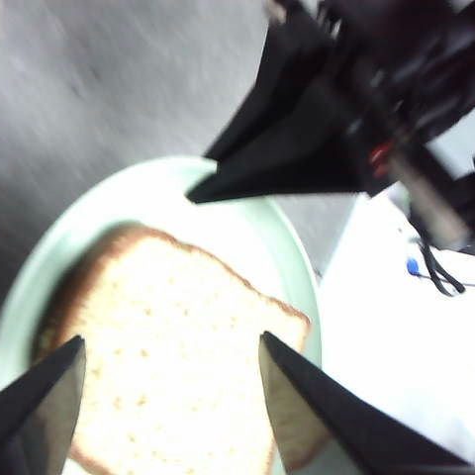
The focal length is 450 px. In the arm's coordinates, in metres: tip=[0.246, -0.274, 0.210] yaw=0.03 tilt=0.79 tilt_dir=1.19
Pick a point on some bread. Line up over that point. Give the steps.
Bread: pixel (175, 365)
Where the gripper would land: (121, 362)
Offset right in the picture ~ 0.024 m
Offset up in the picture ~ 0.000 m
Picture right, in the arm's axes = (cos(yaw), sin(yaw)) = (cos(0.03), sin(0.03)) = (1.000, 0.030)
Picture up, in the arm's axes = (-sin(yaw), cos(yaw)) = (-0.030, 1.000)
Move = offset right * picture right + offset up * picture up = 0.024 * (1.000, 0.030) + 0.000 * (-0.030, 1.000) = (0.024, 0.001) m
Target = tip + move = (0.246, -0.274) + (0.024, 0.001) = (0.270, -0.273) m
Length of the move = sqrt(0.024**2 + 0.001**2) = 0.024 m
Lined up before moving (within 0.02 m)? 0.024 >= 0.02, so no
